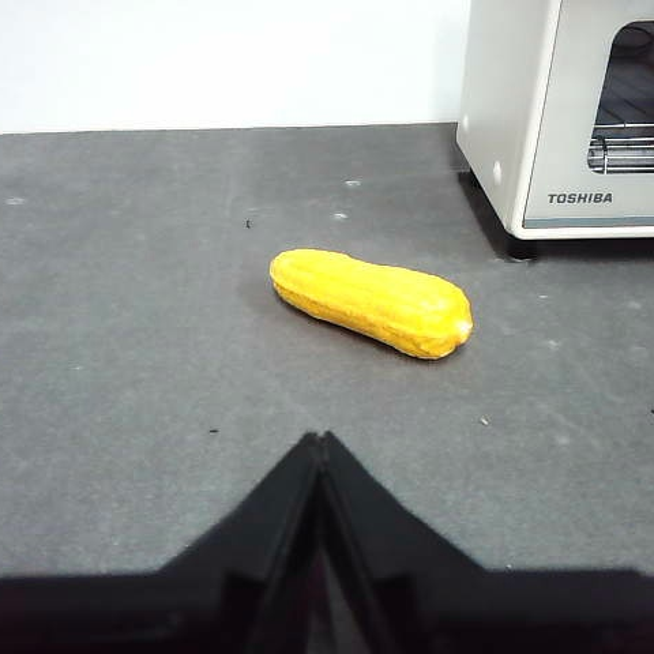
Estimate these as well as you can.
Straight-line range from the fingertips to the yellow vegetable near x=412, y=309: 21 cm.
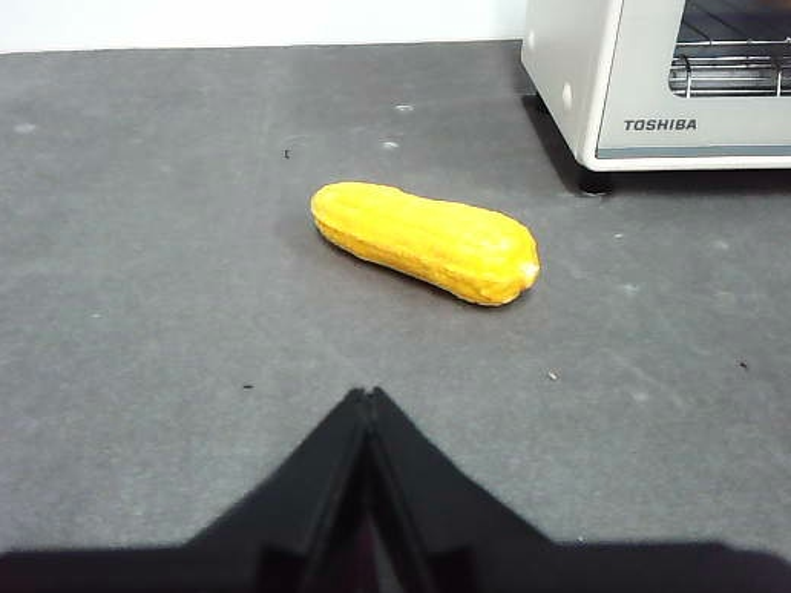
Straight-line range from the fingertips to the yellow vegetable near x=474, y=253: 21 cm.
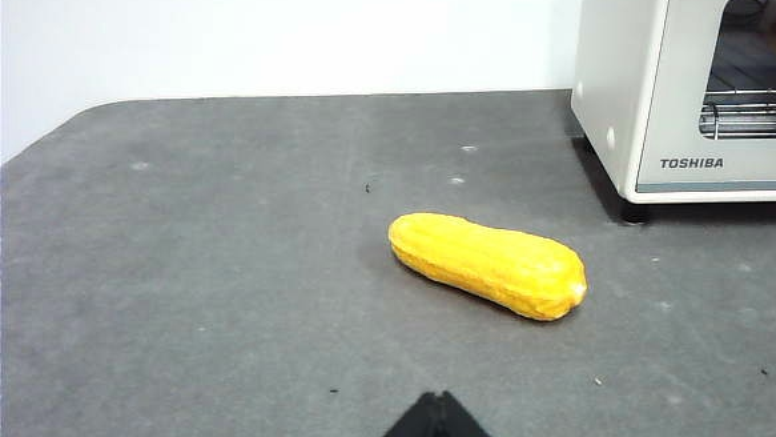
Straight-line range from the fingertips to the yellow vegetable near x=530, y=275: 21 cm.
